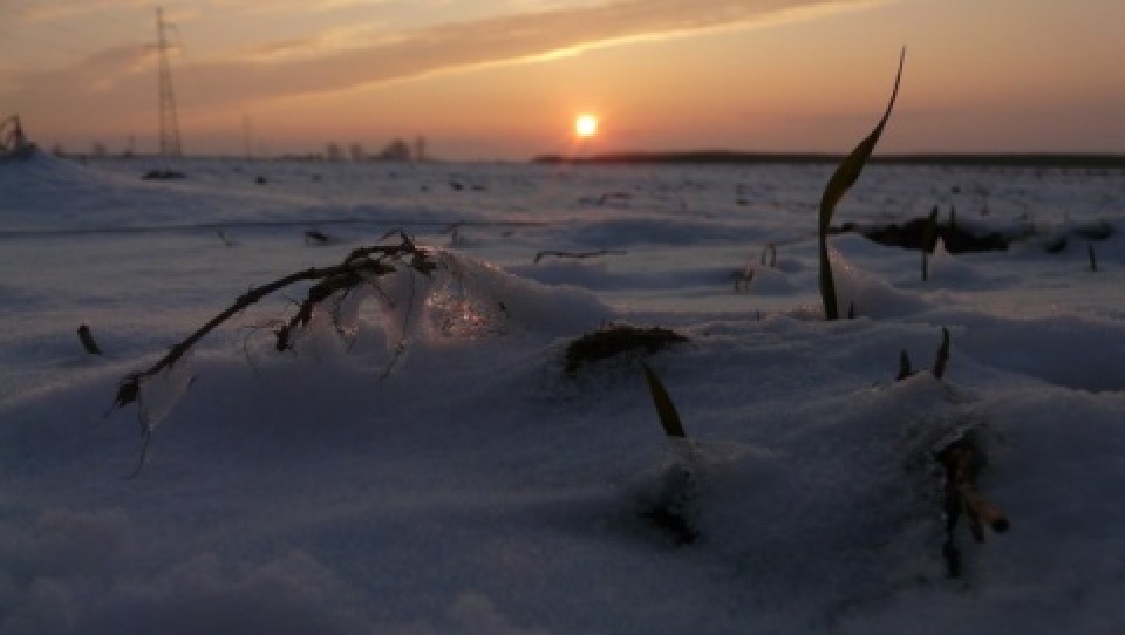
spatial distance the tall curved grass blade at (842, 188) to the small dry stick at (315, 296) (inches) = 7.7
farthest of the small dry stick at (315, 296) and pixel (1037, 406) = small dry stick at (315, 296)
closest to lens, the tall curved grass blade at (842, 188) or pixel (687, 507) = pixel (687, 507)
pixel (957, 458) depth (inches) = 17.0
camera depth of pixel (17, 446) (inches) = 20.4
